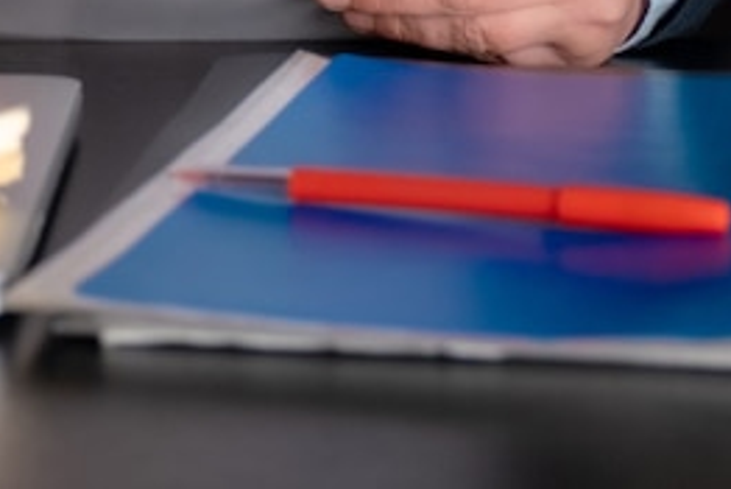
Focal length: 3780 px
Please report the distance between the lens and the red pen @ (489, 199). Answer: 97.4 centimeters
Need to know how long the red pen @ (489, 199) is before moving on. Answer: 14.2 centimeters
